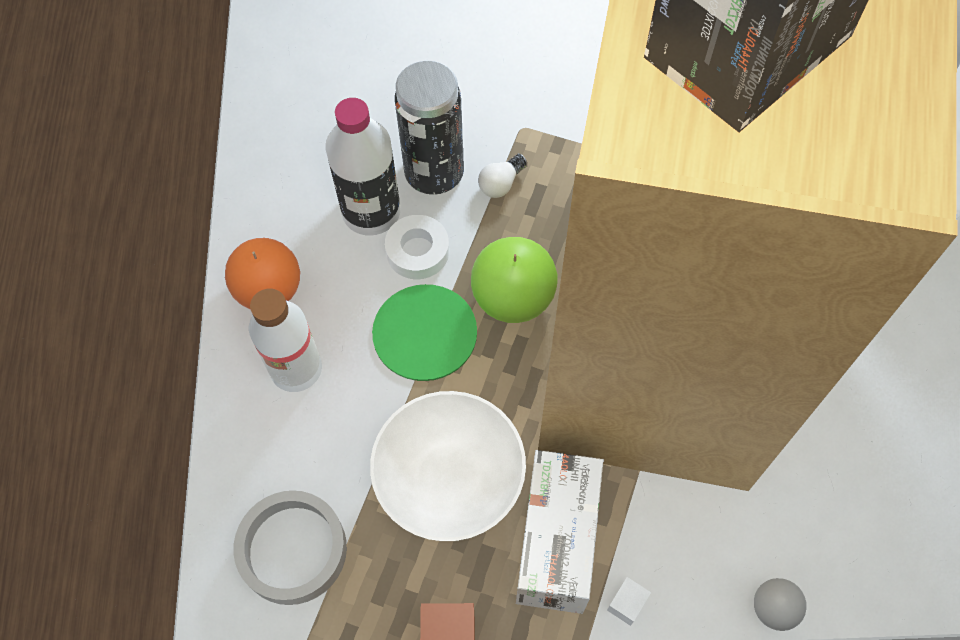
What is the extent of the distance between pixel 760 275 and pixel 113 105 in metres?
1.832

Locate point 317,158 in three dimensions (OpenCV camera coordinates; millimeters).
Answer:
(-172, -171, 1087)

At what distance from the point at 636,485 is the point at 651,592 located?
96 millimetres

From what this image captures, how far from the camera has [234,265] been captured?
3.164 ft

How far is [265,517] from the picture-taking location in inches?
36.03

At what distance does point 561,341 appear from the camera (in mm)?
720

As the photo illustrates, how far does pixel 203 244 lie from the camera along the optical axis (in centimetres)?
197.5

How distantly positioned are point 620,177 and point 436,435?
468 millimetres

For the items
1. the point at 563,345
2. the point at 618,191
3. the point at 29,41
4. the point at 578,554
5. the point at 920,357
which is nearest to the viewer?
the point at 618,191

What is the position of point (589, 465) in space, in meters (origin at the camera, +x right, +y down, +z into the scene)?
(0.092, 0.123, 0.868)

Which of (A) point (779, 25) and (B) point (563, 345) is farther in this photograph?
(B) point (563, 345)

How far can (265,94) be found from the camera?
1124mm

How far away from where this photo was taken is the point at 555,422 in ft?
2.848

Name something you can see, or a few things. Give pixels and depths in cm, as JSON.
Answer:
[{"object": "bowl", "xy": [447, 466], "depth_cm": 93.6}]

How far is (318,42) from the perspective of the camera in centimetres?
115.4

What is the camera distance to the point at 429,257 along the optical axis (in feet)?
3.324

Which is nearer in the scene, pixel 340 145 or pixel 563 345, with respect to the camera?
pixel 563 345

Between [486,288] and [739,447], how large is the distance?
26.9 centimetres
